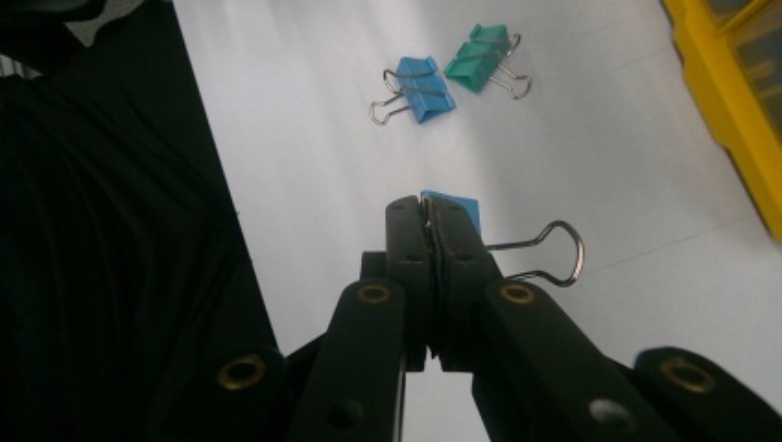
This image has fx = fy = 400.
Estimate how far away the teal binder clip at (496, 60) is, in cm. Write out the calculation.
True span ≈ 3.7 cm
Edge pixels: (482, 89), (508, 37)
Apparent span = √((508 − 482)² + (89 − 37)²) = 58 px
Depth = focal length × true span / apparent span = 400 × 3.7 / 58 = 25.5 cm
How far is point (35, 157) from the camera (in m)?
0.324
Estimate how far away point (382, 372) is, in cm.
5.6
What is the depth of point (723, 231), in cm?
25.4
